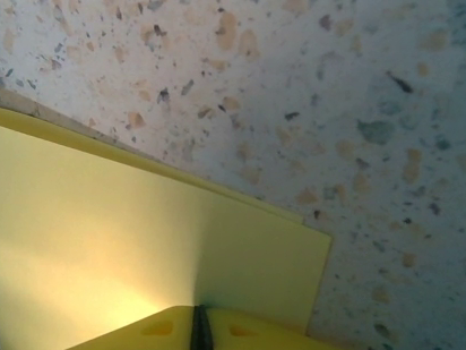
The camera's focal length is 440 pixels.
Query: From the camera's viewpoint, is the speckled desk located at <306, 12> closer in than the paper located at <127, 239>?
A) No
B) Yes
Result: B) Yes
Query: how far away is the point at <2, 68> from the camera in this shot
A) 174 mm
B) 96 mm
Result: B) 96 mm
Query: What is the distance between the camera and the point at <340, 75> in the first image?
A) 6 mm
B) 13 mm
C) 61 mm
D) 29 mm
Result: C) 61 mm
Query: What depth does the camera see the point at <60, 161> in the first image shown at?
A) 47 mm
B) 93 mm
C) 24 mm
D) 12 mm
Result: B) 93 mm
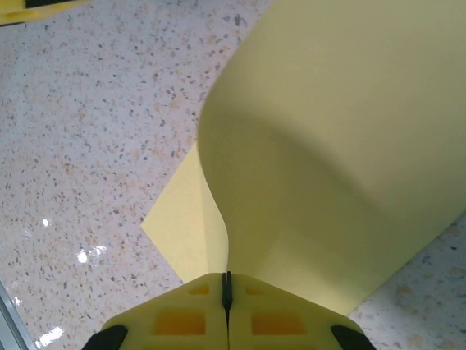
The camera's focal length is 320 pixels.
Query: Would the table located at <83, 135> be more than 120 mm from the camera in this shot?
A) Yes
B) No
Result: A) Yes
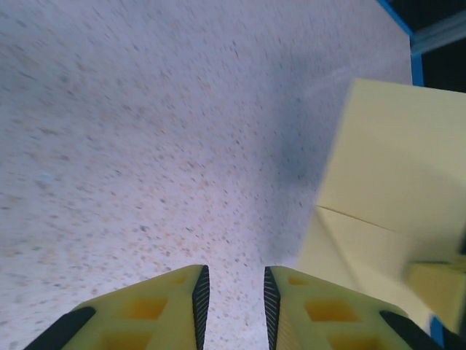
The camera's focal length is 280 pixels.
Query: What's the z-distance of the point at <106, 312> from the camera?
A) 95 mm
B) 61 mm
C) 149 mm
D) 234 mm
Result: B) 61 mm
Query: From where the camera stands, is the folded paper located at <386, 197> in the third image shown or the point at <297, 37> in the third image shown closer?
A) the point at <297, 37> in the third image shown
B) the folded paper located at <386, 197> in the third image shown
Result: B) the folded paper located at <386, 197> in the third image shown
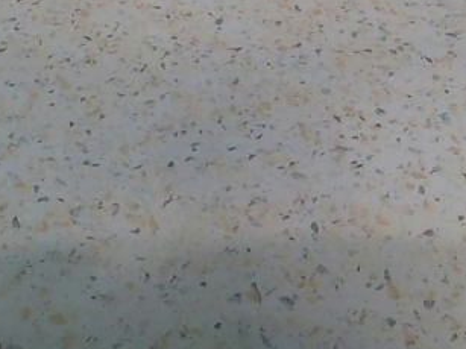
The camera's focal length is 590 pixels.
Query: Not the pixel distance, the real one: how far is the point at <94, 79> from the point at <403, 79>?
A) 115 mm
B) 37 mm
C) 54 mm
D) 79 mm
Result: A) 115 mm
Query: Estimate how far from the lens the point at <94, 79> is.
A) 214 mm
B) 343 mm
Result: A) 214 mm
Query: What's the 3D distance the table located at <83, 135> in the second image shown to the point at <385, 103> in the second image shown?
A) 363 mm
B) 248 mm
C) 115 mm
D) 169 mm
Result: D) 169 mm
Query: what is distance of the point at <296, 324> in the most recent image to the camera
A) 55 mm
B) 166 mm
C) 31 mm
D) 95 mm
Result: B) 166 mm
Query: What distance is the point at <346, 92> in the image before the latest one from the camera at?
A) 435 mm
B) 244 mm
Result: A) 435 mm
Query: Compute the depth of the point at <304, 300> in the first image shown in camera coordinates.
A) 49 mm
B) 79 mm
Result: B) 79 mm
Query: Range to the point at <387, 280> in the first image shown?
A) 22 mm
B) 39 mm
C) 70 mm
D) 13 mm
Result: C) 70 mm
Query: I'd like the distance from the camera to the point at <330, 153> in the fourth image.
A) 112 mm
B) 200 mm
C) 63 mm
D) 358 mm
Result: B) 200 mm
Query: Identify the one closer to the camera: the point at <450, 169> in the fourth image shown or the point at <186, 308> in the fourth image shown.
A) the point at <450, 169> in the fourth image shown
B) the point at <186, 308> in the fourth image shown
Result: B) the point at <186, 308> in the fourth image shown
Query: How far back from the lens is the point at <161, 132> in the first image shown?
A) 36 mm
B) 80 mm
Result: B) 80 mm
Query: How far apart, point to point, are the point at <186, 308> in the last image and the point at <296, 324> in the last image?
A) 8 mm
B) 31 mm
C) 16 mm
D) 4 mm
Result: B) 31 mm
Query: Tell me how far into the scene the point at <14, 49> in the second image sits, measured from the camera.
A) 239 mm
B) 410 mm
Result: A) 239 mm
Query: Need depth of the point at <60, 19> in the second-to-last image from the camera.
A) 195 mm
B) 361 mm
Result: A) 195 mm
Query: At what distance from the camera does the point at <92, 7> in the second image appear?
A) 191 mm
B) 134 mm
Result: A) 191 mm
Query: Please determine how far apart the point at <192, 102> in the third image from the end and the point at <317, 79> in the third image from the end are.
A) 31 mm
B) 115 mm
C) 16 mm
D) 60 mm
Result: D) 60 mm
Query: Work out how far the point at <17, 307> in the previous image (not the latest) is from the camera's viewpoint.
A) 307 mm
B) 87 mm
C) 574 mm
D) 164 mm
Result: D) 164 mm
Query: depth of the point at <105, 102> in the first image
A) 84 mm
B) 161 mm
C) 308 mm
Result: A) 84 mm
